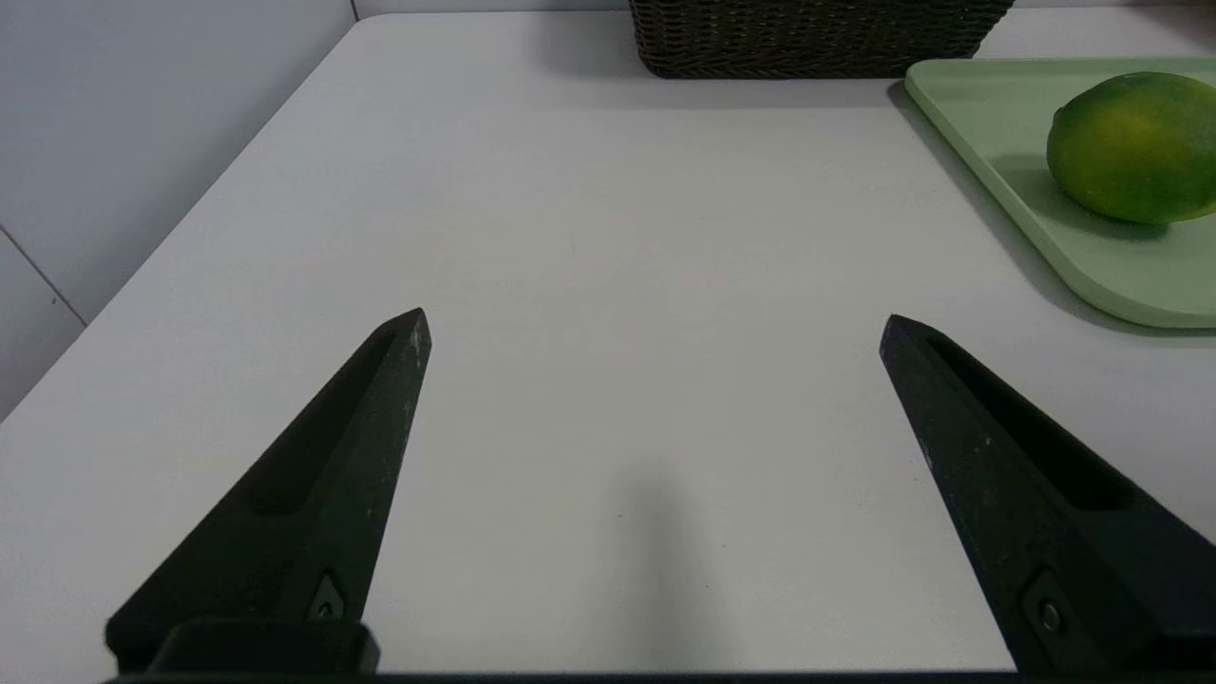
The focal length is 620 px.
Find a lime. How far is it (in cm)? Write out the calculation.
Location: (1134, 146)
Endpoints: (1130, 73), (1130, 221)
Size in pixels = 221 − 73 = 148 px
True size ≈ 6.7 cm
Distance = focal length × true size ÷ size in pixels = 620 × 6.7 ÷ 148 = 28.1 cm
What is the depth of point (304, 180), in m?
0.347
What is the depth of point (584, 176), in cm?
34.3
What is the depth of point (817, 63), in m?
0.428
